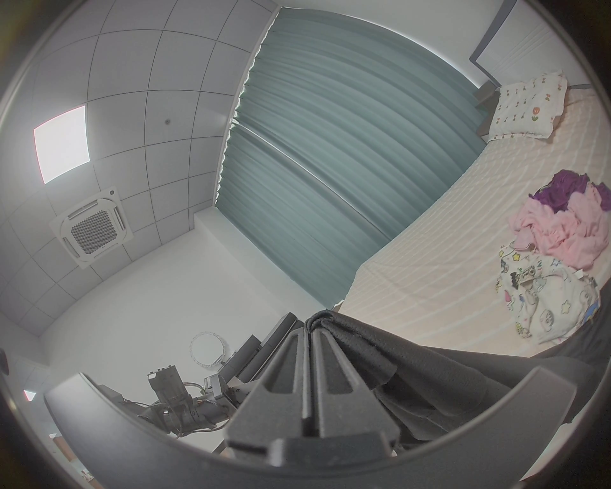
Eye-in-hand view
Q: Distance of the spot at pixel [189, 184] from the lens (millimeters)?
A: The depth of the spot at pixel [189, 184] is 2100 mm.
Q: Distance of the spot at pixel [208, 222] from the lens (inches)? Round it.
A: Seen from the camera, the spot at pixel [208, 222] lies at a depth of 106 in.
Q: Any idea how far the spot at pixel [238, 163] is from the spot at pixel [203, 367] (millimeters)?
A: A straight line from the spot at pixel [238, 163] to the spot at pixel [203, 367] would be 2913 mm long.
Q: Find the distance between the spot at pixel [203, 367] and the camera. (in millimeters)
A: The distance from the camera to the spot at pixel [203, 367] is 1680 mm.
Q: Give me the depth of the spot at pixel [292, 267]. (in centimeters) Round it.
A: The spot at pixel [292, 267] appears at a camera distance of 270 cm.
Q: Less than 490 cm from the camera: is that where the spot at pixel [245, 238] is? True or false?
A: True
